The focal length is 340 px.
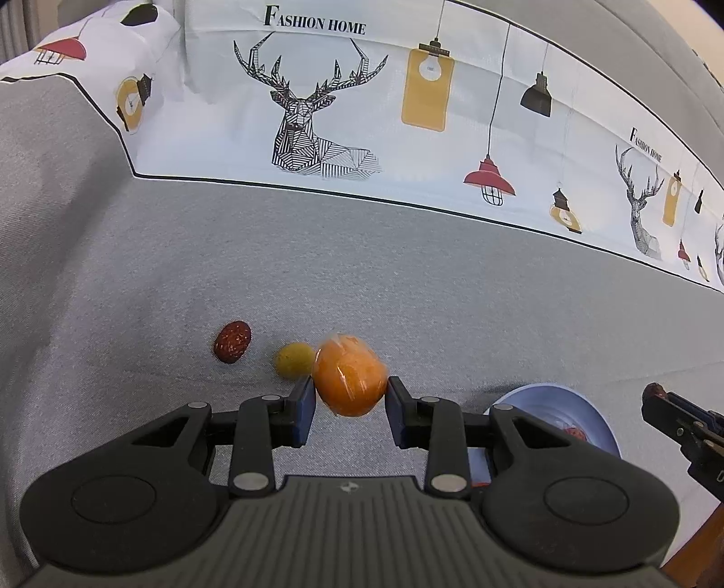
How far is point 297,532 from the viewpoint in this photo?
4.8 centimetres

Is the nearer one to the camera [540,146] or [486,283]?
[486,283]

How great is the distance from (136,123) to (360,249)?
0.28 metres

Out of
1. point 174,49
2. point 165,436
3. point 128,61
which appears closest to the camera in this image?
point 165,436

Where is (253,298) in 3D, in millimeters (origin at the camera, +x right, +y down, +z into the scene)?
(-79, -3, 261)

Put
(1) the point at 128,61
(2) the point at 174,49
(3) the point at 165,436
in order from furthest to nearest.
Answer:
(2) the point at 174,49
(1) the point at 128,61
(3) the point at 165,436

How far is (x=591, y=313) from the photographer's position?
0.34 meters

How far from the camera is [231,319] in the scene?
0.25 m

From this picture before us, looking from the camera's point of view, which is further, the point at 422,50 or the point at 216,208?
the point at 422,50

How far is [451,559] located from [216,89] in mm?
471

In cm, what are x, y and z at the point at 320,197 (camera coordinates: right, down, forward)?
(-3.3, -10.7, 33.1)

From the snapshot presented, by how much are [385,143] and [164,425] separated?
388 millimetres

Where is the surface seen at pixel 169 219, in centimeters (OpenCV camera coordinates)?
(-17.1, -7.8, 27.7)

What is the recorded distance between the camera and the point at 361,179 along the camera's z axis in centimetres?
35.6

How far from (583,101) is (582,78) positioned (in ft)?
0.13

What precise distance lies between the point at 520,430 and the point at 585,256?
423 millimetres

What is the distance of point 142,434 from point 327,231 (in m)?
0.26

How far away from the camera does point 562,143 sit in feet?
1.31

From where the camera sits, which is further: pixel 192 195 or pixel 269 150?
pixel 269 150

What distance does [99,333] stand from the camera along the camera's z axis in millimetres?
211

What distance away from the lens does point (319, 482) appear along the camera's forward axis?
0.06 m

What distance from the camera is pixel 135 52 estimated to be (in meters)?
0.23

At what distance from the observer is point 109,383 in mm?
197
